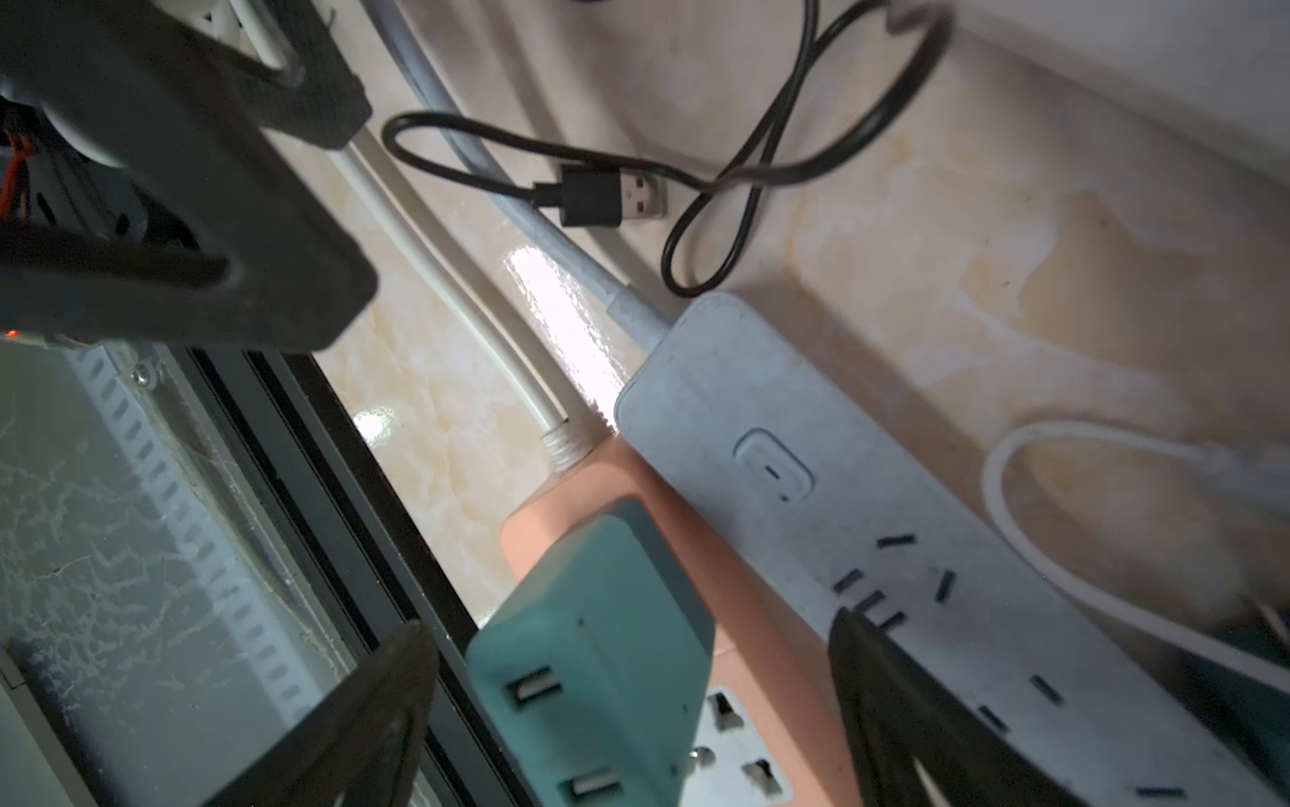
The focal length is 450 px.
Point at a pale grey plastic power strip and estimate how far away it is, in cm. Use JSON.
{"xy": [826, 506], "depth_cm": 10.6}
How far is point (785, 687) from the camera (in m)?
0.122
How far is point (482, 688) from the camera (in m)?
0.081
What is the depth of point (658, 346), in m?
0.112
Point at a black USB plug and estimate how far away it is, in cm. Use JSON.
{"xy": [598, 197], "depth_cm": 11.9}
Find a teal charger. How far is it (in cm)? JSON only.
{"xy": [588, 660], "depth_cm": 7.7}
